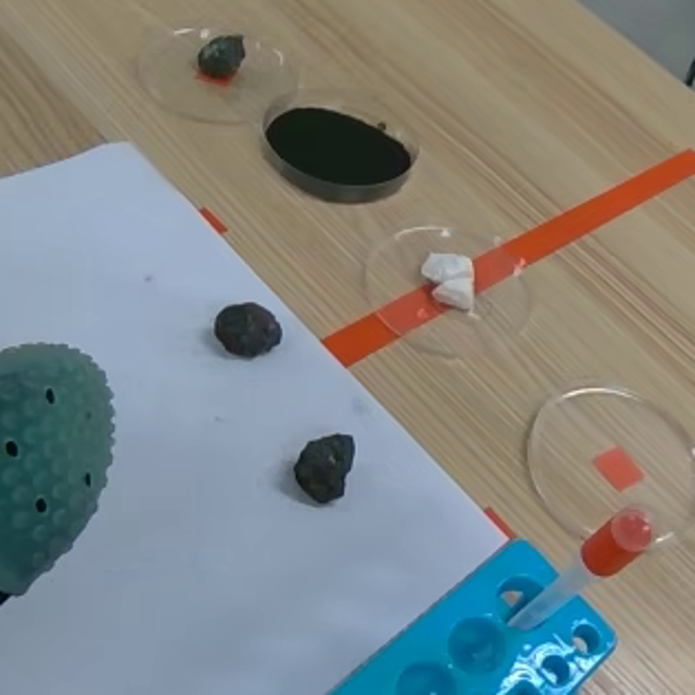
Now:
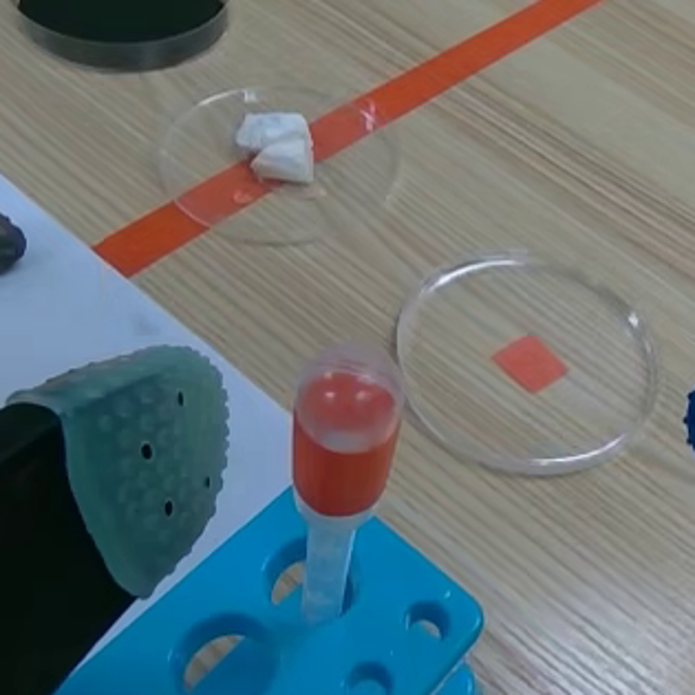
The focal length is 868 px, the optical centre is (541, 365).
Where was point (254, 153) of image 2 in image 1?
[435, 284]
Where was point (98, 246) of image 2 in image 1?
[324, 339]
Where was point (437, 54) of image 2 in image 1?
[561, 212]
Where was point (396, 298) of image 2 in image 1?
[527, 407]
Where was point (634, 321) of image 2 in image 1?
[691, 445]
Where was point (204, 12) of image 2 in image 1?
[399, 165]
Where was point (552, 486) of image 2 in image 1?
hidden
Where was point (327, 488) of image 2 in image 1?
[609, 564]
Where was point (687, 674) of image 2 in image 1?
out of view
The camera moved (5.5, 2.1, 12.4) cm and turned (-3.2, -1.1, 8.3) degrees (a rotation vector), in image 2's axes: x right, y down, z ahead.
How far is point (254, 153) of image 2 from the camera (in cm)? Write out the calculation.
In image 1: (435, 284)
Lens distortion: small
Without the rotation = (435, 284) rotated by (3.2, 1.1, -8.3) degrees = (437, 250)
Parallax in x = 437 - 254 = 183 px
Pixels from centre = 437 - 541 = -104 px
Depth = (focal length * move right - pixels from centre * move ahead) / parallax = (868 * 5.5 - (-104) * 12.4) / 183 = (4774 - (-1289.6)) / 183 = 6063.6 / 183 = 33.1 cm
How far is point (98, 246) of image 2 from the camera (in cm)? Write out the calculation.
In image 1: (324, 339)
Lens distortion: small
Without the rotation = (324, 339) rotated by (3.2, 1.1, -8.3) degrees = (336, 321)
Parallax in x = 336 - 98 = 238 px
Pixels from centre = 336 - 541 = -205 px
Depth = (focal length * move right - pixels from centre * move ahead) / parallax = (868 * 5.5 - (-205) * 12.4) / 238 = (4774 - (-2542)) / 238 = 7316 / 238 = 30.7 cm
